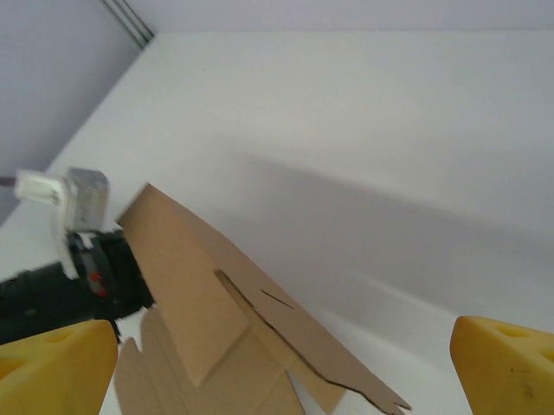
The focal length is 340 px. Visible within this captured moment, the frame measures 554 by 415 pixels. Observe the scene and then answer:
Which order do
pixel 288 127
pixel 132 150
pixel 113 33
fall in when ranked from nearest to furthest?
pixel 288 127
pixel 132 150
pixel 113 33

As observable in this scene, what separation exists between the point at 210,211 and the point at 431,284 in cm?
27.0

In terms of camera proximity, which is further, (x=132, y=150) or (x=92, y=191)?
(x=132, y=150)

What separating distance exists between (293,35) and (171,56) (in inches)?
10.71

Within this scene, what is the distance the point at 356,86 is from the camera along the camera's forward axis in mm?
445

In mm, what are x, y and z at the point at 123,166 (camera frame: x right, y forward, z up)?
(-258, 558, 68)

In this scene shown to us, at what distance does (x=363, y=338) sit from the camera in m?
0.296

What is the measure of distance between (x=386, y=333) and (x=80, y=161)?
1.958 feet

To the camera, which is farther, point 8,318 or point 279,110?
point 279,110

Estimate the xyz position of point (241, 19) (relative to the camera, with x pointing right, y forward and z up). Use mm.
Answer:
(-66, 594, 333)

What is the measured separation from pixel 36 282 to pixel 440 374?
1.030 ft

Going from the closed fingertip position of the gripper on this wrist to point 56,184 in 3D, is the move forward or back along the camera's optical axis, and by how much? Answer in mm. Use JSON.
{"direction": "forward", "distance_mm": 122}

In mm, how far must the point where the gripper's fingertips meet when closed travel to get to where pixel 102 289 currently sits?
202

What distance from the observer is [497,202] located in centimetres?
30.7

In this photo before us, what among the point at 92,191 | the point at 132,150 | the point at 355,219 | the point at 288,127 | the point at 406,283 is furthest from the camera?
the point at 132,150

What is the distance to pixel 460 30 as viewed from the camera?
0.423 m

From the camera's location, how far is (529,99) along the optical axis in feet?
1.126

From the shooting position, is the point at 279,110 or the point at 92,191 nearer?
the point at 92,191

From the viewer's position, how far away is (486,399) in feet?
0.264

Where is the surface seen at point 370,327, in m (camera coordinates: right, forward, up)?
(0.081, 0.298, -0.106)

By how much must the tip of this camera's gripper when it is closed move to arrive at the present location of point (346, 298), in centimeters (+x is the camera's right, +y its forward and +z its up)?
(6.3, 22.4, -5.1)

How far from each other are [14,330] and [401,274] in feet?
1.019

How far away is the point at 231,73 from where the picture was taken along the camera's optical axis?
570mm

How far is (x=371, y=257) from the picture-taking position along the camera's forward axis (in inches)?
12.92

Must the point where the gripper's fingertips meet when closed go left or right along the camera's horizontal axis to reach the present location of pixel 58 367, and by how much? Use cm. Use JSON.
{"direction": "left", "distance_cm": 4.8}

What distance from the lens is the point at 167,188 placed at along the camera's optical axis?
0.491 metres

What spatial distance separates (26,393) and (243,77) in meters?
0.546
